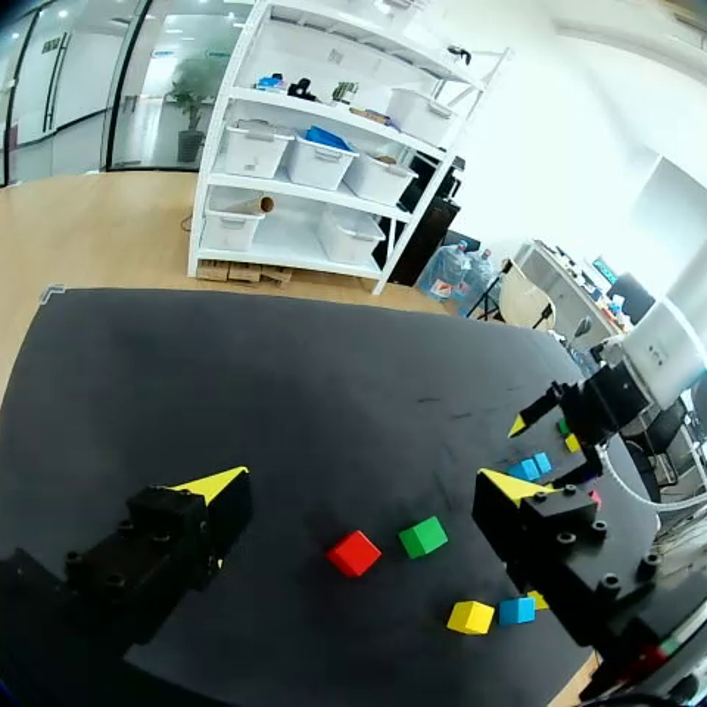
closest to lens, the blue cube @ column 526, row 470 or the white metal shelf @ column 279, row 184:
the blue cube
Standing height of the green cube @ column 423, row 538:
1 in
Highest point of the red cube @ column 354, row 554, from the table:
1 in
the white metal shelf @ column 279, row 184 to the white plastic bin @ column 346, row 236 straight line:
19 in
